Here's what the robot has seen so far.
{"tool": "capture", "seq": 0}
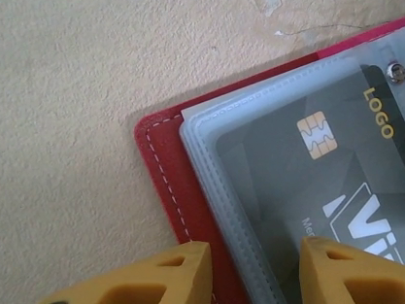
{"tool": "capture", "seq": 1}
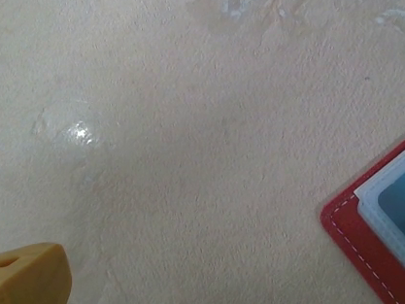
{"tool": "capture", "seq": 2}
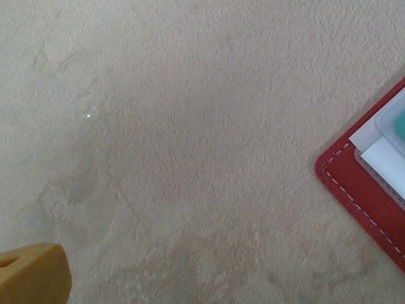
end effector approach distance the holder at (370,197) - 1.5 cm
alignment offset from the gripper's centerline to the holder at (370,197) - Right by 3.3 cm, up by 0.6 cm
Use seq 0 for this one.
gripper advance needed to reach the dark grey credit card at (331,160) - 1.7 cm
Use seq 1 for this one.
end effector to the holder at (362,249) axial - 1.1 cm
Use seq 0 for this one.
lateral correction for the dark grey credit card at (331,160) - Right
